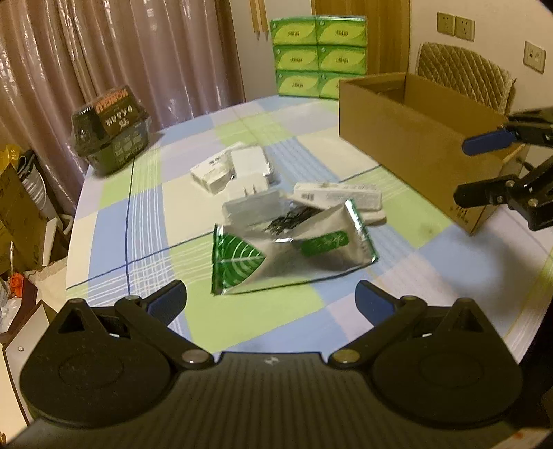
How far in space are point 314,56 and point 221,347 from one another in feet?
2.298

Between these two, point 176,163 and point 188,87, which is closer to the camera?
point 176,163

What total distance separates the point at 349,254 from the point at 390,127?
8.99 inches

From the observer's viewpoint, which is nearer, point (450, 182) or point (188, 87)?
point (450, 182)

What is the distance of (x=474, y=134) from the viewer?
0.382 metres

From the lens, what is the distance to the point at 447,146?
0.910 feet

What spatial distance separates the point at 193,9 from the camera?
1007 millimetres

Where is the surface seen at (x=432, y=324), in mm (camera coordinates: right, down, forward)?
(61, 39, 78)

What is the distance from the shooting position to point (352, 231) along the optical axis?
0.297 meters

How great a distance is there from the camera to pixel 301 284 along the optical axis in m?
0.289

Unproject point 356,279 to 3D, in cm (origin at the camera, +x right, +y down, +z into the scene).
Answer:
(9.8, 6.9, 28.4)

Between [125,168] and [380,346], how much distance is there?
616 mm

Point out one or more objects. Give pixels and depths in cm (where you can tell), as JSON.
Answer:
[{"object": "long white carton", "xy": [339, 197]}, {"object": "checked tablecloth", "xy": [145, 221], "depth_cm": 39.5}, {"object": "dark wrapped package", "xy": [110, 127], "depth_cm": 45.5}, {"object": "open cardboard box", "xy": [414, 137], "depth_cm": 32.7}]

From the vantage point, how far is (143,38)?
3.330ft

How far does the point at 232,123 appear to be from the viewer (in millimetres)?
612

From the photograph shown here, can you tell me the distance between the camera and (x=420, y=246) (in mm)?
302

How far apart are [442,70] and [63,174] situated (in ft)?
6.480

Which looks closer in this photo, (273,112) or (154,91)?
(273,112)
